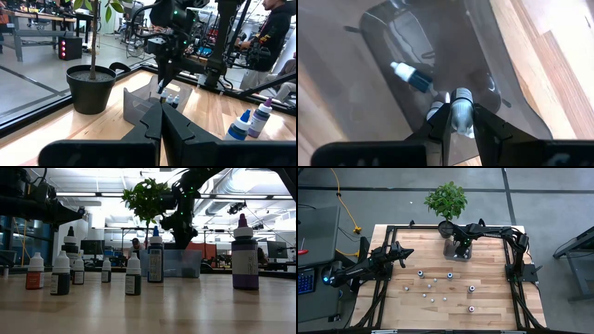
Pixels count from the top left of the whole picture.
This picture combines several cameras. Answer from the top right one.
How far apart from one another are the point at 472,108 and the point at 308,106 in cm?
21.5

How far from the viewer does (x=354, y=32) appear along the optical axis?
17.2 cm

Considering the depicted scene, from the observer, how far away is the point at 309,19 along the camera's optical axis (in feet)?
0.555

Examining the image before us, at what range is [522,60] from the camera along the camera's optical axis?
6.92 inches

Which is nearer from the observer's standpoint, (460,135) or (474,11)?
(474,11)

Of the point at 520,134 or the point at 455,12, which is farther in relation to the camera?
the point at 455,12

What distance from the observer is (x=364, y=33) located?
0.172 metres

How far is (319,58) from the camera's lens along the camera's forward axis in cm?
17.7

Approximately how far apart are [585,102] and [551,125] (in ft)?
0.159

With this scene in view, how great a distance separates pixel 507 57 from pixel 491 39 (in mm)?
29

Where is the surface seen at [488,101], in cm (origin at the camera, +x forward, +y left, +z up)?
(18.6, -5.0, -2.3)

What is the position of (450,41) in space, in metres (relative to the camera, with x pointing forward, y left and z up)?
(0.172, -0.002, 0.049)

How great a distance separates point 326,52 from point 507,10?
0.215 meters

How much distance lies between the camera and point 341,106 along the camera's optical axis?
18.9cm

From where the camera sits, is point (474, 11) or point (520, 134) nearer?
point (520, 134)

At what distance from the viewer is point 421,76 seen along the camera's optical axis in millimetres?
163

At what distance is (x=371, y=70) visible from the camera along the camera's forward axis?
0.180 meters
